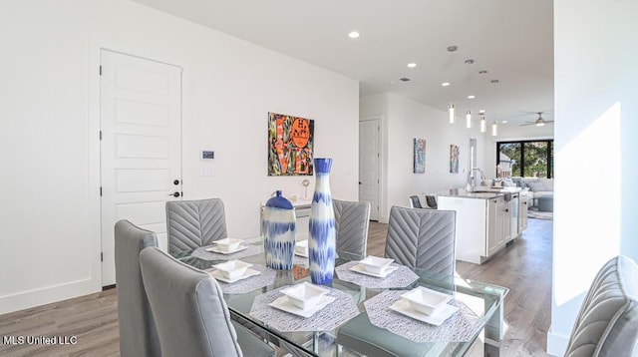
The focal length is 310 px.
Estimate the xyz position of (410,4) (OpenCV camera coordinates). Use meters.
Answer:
(0.90, -1.71, 3.03)

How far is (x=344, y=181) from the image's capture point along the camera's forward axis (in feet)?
17.9

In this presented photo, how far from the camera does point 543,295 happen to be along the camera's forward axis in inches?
116

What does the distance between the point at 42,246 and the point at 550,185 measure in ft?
39.7

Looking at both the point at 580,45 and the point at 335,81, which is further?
the point at 335,81

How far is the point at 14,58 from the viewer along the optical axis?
8.09 feet

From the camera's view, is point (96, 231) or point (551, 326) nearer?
point (551, 326)

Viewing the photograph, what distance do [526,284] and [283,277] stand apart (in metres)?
2.98

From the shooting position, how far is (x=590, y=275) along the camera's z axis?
75.7 inches

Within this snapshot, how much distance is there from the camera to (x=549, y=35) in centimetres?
365

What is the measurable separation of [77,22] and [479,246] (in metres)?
4.84

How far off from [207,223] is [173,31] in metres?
2.27

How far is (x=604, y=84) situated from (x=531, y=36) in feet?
7.48

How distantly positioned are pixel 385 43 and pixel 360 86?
2.06m

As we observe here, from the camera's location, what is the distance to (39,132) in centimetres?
258

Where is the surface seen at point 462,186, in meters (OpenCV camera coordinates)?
(4.55, 0.27, 9.80)

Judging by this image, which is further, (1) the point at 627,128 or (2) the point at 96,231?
(2) the point at 96,231

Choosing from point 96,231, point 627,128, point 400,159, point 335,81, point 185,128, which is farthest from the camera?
point 400,159

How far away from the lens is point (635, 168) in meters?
1.81

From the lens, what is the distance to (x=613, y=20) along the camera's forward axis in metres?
1.84

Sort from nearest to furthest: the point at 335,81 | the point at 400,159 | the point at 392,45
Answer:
the point at 392,45
the point at 335,81
the point at 400,159

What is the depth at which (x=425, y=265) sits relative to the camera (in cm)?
187

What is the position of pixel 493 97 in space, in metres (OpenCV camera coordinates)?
(3.91, -1.82, 6.89)
